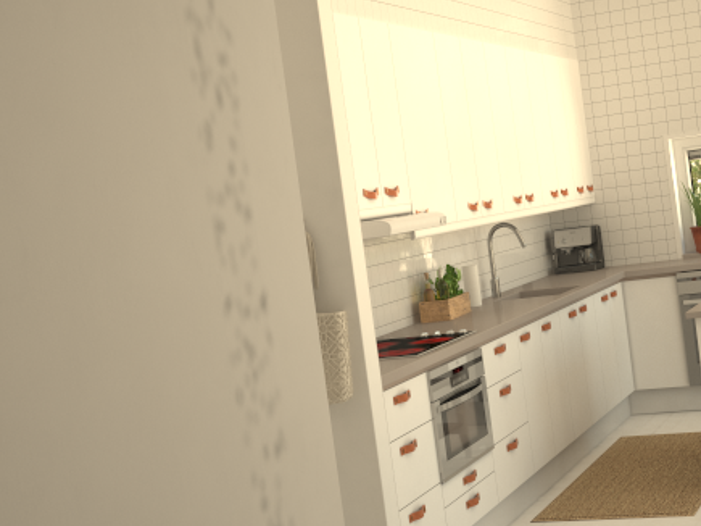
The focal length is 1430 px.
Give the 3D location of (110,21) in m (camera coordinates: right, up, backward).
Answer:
(-0.25, 0.25, -1.49)

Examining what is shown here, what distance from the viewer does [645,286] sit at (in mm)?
8965

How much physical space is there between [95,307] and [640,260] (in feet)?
27.6

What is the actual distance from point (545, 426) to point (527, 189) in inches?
62.3

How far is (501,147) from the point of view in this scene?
25.3 ft

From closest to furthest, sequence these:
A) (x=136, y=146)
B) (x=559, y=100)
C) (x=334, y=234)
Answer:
1. (x=136, y=146)
2. (x=334, y=234)
3. (x=559, y=100)

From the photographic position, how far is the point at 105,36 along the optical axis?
1478 mm

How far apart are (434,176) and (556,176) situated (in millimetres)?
2244

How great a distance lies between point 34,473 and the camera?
1.29 m

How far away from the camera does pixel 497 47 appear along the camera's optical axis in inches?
308

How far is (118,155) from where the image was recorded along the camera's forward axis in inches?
58.1

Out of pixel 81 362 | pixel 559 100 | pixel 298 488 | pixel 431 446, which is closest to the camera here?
pixel 81 362

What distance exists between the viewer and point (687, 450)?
7.70 m

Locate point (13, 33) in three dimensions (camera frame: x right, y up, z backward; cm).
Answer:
(-31, 21, -133)

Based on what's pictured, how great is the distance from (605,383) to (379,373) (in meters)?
3.58

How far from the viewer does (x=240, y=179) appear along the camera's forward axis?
5.65ft

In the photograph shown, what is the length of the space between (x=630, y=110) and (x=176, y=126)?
322 inches

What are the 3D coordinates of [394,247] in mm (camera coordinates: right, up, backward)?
(213, 75, -6992)

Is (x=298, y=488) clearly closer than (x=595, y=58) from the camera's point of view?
Yes

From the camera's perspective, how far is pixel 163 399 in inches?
59.2

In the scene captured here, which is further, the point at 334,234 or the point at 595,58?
the point at 595,58

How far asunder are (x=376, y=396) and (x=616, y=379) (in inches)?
154

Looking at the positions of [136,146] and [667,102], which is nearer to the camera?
[136,146]
